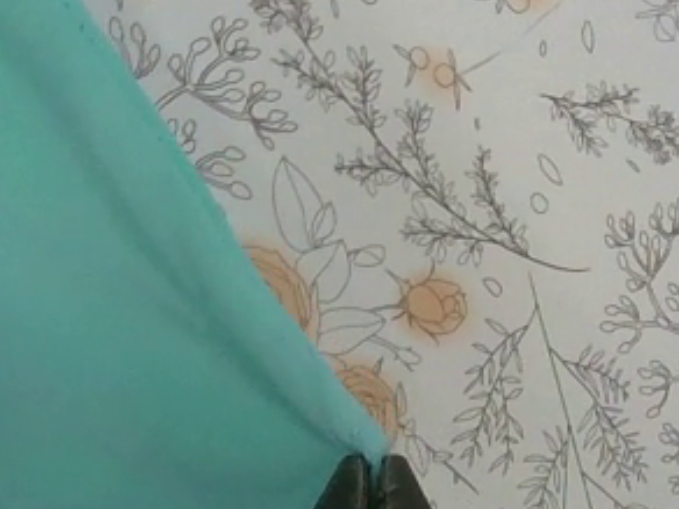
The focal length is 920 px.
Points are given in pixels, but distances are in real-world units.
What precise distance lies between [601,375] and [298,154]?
0.117 m

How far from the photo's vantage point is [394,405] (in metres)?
0.257

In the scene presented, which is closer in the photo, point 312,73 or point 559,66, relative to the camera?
point 312,73

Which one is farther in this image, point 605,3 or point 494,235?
point 605,3

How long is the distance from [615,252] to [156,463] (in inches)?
6.28

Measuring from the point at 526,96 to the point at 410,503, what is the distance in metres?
0.190

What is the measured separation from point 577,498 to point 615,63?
0.138m

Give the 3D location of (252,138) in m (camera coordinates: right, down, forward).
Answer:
(-0.023, -0.030, 0.251)

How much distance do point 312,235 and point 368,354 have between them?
0.036 meters

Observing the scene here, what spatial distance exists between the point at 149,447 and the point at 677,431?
17.5cm

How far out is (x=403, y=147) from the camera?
266mm

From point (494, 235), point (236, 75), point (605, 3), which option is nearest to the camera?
point (236, 75)

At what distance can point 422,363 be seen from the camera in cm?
26.1

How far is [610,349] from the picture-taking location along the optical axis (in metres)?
0.284

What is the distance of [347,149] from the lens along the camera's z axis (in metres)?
0.260

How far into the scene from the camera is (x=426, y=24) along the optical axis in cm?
27.3

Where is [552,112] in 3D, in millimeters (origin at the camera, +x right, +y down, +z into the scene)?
(66, -43, 286)

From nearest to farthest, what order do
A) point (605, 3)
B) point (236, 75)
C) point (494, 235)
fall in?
point (236, 75), point (494, 235), point (605, 3)

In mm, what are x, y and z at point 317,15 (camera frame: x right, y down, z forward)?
(-6, -65, 261)

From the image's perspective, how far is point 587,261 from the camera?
0.285m

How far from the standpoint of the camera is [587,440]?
27.8cm

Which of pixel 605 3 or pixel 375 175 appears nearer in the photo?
pixel 375 175

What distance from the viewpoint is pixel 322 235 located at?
255mm
